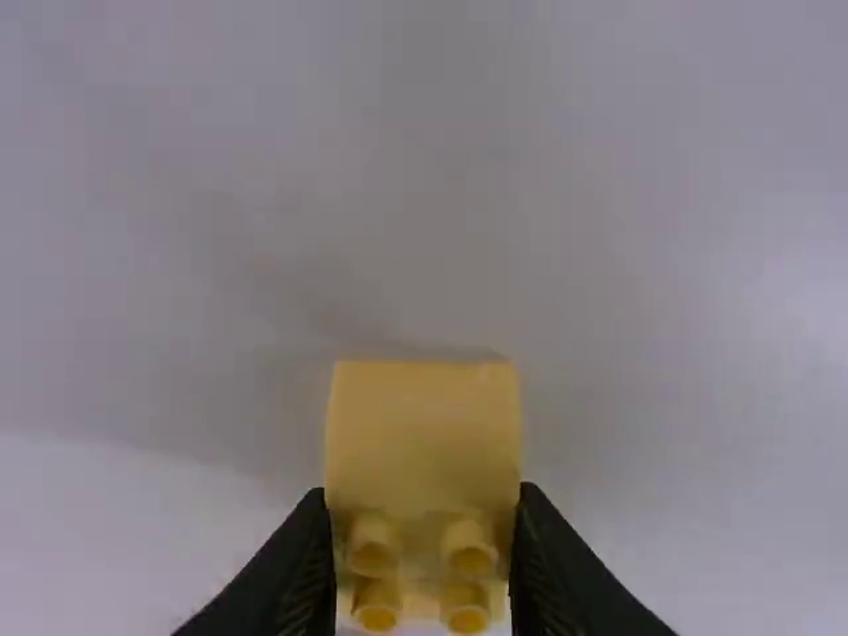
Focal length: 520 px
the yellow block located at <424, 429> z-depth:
83 millimeters
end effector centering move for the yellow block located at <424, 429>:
1 millimeter left, then 22 millimeters up
